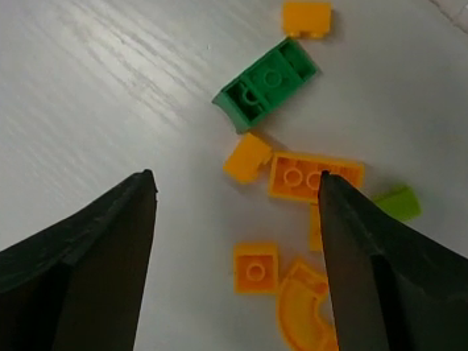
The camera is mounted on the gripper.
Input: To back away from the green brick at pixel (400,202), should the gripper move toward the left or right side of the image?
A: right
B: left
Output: B
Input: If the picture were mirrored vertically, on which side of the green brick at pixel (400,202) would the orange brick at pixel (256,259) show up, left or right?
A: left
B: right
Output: A
